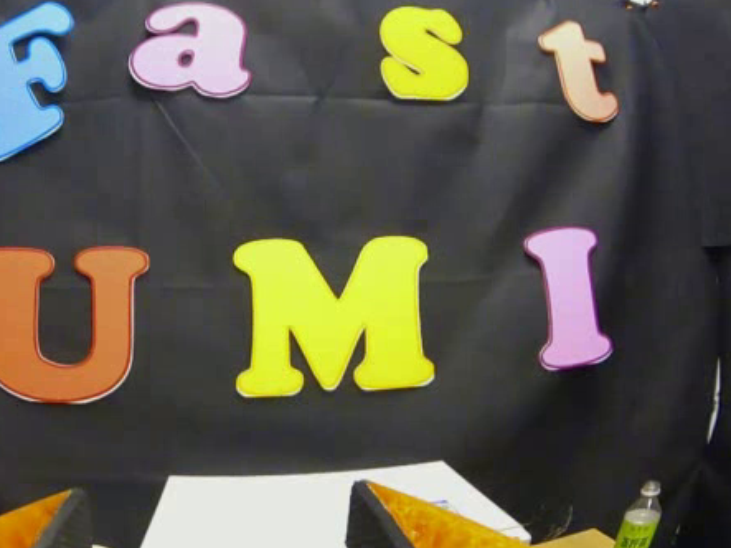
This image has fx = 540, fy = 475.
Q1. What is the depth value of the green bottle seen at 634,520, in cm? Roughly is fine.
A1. Approx. 59 cm.

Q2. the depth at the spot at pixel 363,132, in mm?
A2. Approx. 880 mm.

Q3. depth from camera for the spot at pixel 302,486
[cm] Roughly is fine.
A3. Approx. 58 cm.

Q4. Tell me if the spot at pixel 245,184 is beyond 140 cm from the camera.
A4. No.

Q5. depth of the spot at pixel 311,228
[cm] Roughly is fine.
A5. Approx. 85 cm.

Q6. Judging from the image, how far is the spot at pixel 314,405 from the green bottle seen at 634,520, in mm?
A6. Approx. 547 mm.

